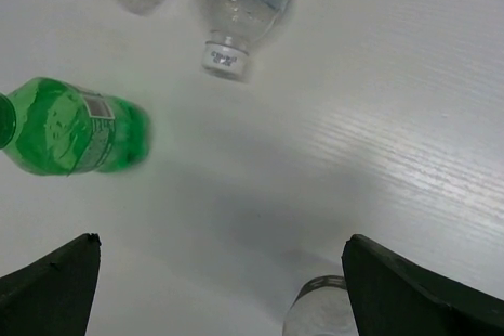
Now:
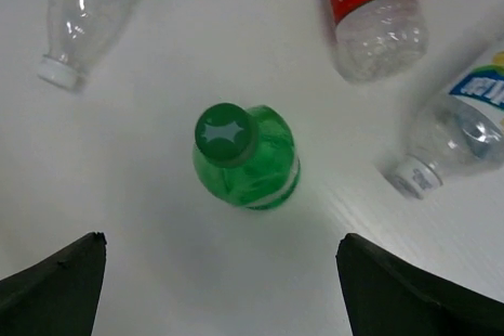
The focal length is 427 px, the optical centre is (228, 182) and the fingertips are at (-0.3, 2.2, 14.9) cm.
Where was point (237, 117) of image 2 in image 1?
out of view
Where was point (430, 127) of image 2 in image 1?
[204, 9]
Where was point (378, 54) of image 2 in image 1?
out of view
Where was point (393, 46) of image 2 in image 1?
out of view
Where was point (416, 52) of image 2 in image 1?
out of view
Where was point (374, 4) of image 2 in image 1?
out of view
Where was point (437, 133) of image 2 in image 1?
[217, 12]
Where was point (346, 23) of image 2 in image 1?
out of view
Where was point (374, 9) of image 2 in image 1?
out of view
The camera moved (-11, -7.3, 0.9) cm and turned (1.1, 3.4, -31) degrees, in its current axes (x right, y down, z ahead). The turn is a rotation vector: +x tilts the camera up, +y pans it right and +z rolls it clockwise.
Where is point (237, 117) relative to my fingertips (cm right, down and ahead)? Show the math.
Same point in image 1: out of view, so can't triangulate
Depth ~ 20.2 cm
Right of the camera = (x - centre x) * depth / focal length = (237 - 228) * 20.2 / 427 = 0.4 cm
Down from the camera = (y - centre y) * depth / focal length = (117 - 182) * 20.2 / 427 = -3.1 cm
From the fingertips = (right, down, depth) - fingertips = (0.4, -3.1, 20.2) - (-0.3, 2.2, 14.9) = (0.7, -5.3, 5.3) cm
Between the fingers? no
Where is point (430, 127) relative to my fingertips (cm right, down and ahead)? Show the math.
Same point in image 1: (204, 9)
Lens distortion: small
Corrected for the turn = (204, 9) rotated by (-1.1, -3.4, 31) degrees = (270, 24)
Disparity in x = 270 - 430 = -160 px
Pixels from centre = 270 - 228 = 42 px
Depth = (focal length * move right - pixels from centre * move ahead) / disparity = (427 * (-11) - 42 * 0.9) / (-160) = (-4697 - 37.8) / (-160) = -4734.8 / (-160) = 29.6 cm
Right of the camera ~ 14.2 cm
Down from the camera ~ -3.8 cm
From the fingertips = (right, down, depth) - fingertips = (14.2, -3.8, 29.6) - (-0.3, 2.2, 14.9) = (14.5, -6.0, 14.7) cm
Between the fingers? no
